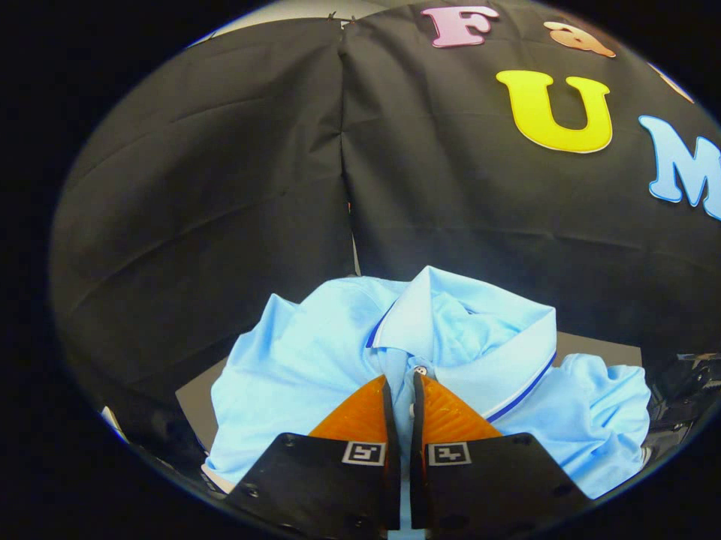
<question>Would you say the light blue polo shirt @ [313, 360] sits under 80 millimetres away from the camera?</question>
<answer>no</answer>
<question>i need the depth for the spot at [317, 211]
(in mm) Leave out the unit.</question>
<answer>645</answer>
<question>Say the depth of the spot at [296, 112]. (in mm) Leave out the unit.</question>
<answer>531</answer>
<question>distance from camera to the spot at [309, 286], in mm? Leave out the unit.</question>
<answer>687</answer>
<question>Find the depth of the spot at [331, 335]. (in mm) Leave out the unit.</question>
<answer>194</answer>
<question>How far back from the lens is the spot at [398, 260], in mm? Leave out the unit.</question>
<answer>728</answer>
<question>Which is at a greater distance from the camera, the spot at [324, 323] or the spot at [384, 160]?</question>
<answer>spot at [384, 160]</answer>
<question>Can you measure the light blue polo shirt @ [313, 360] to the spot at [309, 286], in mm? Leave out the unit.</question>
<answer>523</answer>
